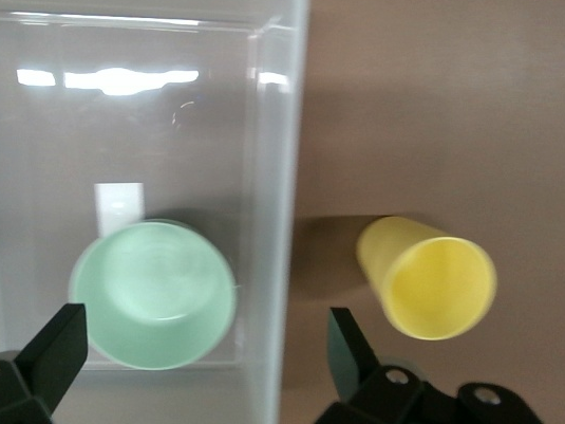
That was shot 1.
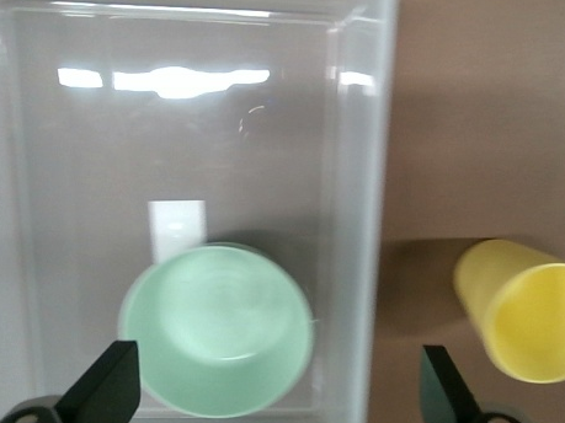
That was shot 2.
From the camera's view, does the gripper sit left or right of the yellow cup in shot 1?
left
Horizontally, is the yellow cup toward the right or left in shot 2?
right
